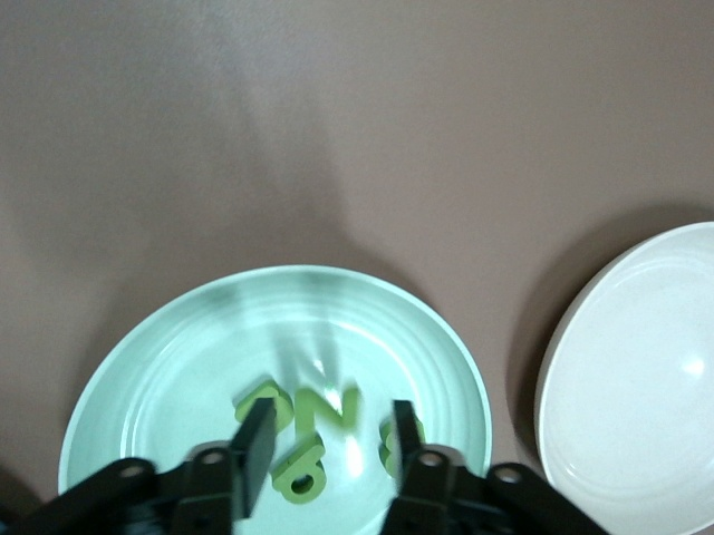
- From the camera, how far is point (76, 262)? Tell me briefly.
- The camera is separated from point (76, 262) by 19.0 centimeters.
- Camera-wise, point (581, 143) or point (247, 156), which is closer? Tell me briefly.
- Between point (247, 156) and point (581, 143), the nearer to the camera turns out to be point (247, 156).
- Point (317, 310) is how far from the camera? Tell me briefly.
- Seen from the camera, point (317, 310) lies at a depth of 20.7 centimeters.
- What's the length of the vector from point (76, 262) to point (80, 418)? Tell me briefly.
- The Euclidean distance from point (76, 262) to point (80, 418) measures 6.7 centimeters.
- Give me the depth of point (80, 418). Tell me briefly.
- Point (80, 418) appears at a camera distance of 17.6 centimeters.
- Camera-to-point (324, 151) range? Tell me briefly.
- From where the picture was taken, point (324, 151) is about 20.5 centimeters away.
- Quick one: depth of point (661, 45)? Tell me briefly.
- Seen from the camera, point (661, 45) lies at a depth of 23.3 centimeters.
